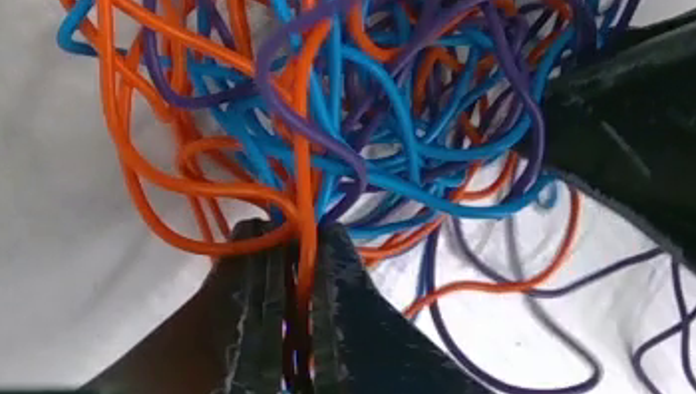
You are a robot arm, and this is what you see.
What's the depth to pixel (392, 347)?
A. 21 millimeters
B. 91 millimeters
C. 10 millimeters
D. 43 millimeters
=> B.
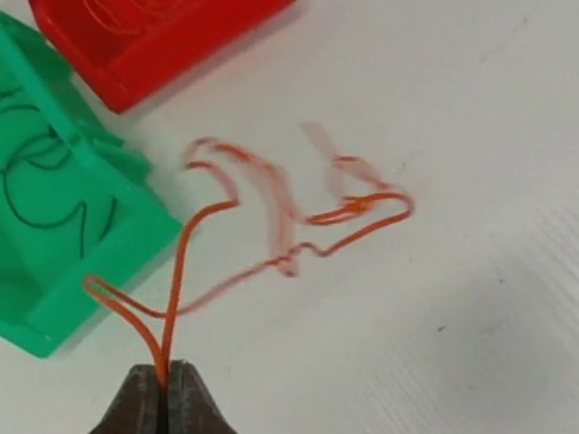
What's the depth to pixel (424, 127)?
A. 397 millimeters
B. 1385 millimeters
C. 2586 millimeters
D. 741 millimeters
=> A.
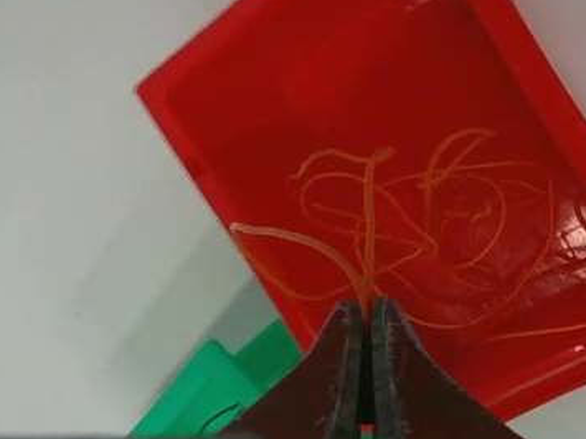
What's the depth to pixel (236, 396)?
A. 263 millimeters
B. 121 millimeters
=> A.
